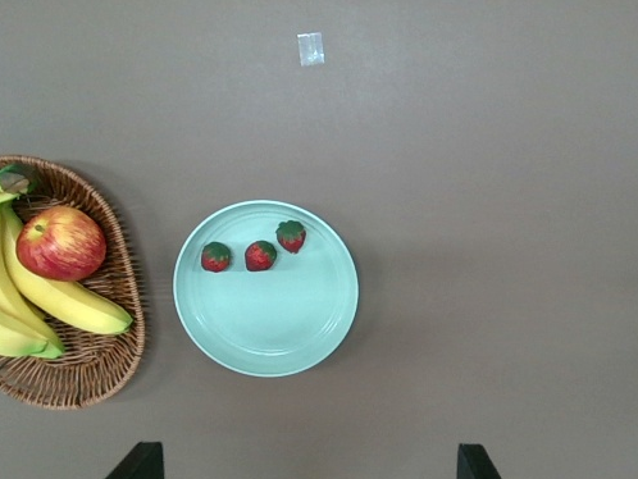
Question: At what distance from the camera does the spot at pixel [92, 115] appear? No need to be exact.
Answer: ~53 centimeters.

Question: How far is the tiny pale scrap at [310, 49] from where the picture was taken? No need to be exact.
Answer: ~51 centimeters.

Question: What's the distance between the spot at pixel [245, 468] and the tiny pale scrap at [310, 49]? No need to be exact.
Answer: ~49 centimeters.

